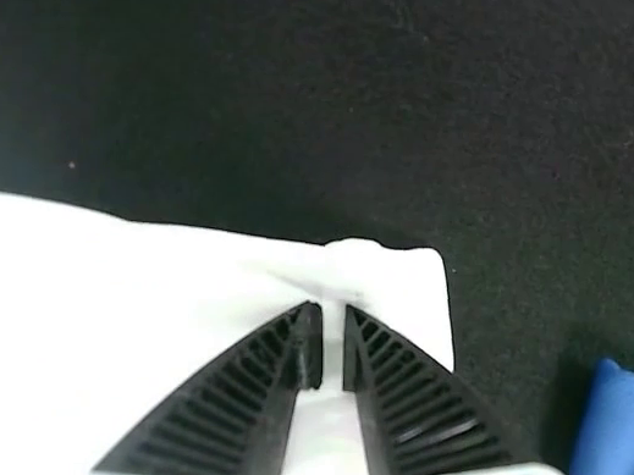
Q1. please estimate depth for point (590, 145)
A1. 16.0 cm.

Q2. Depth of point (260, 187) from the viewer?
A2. 14.7 cm.

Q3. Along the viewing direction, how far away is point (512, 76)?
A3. 16.0 cm.

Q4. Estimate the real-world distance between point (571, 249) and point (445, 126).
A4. 5.0 cm.

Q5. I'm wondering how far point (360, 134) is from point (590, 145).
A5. 6.8 cm.

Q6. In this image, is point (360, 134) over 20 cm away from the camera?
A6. No.

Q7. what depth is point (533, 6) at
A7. 16.4 cm.

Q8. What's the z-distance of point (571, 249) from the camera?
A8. 15.5 cm.

